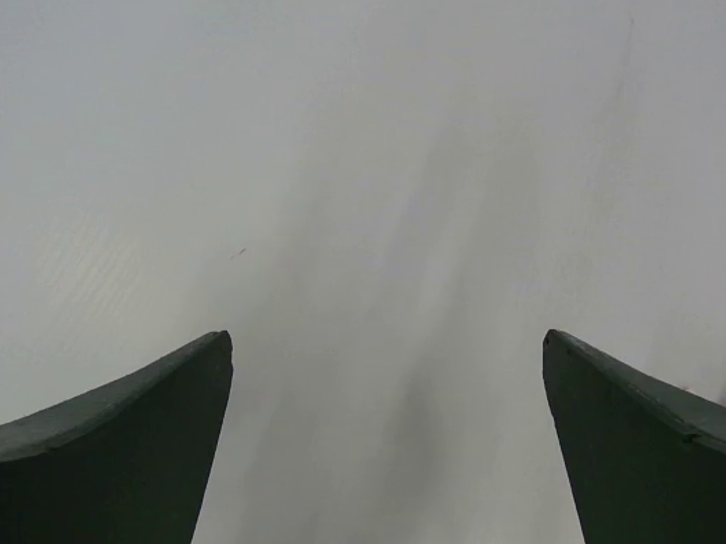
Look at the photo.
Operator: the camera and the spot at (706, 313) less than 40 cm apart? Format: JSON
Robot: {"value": true}
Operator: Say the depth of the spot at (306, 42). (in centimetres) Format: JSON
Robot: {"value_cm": 38.7}
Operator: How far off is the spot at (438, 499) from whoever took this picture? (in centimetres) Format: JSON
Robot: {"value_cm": 24.8}
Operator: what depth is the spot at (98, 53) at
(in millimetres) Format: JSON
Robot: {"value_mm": 377}
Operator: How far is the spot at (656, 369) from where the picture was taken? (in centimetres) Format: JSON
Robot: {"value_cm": 27.9}
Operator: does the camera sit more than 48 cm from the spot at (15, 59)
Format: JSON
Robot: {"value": false}
